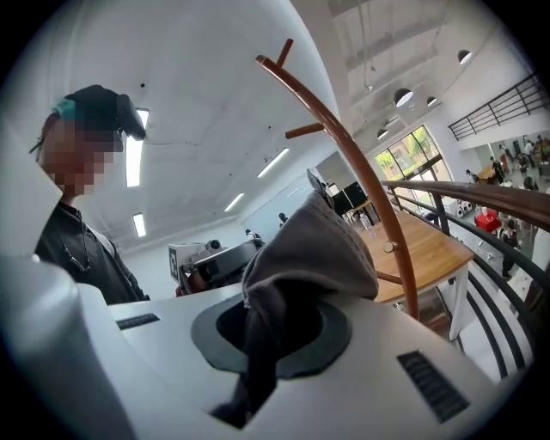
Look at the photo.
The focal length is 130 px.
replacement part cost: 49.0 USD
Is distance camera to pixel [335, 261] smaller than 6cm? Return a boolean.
false
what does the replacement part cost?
The replacement part costs 49.0 USD.
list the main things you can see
person, dark grey fabric item, curved wooden stand, wooden table, railing, ceiling lights
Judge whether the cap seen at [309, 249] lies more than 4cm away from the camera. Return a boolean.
true
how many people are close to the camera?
one
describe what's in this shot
A fisheye view of a bright white indoor space with a person in dark clothes on the left, a dark grey fabric item by a curved wooden stand in the middle, and a railing overlooking a lower area with people on the right.
